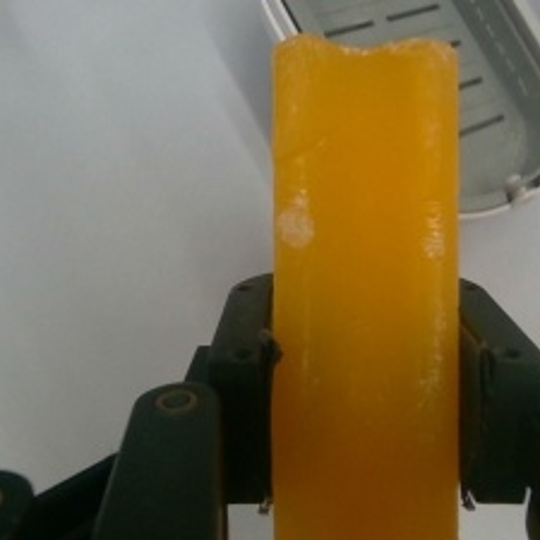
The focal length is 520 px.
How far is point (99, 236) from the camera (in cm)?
20.7
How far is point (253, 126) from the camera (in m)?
0.21
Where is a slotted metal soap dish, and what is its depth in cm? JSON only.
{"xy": [534, 78], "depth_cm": 18.3}
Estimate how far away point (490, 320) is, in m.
0.08
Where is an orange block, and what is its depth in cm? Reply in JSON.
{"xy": [363, 322], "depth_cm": 7.8}
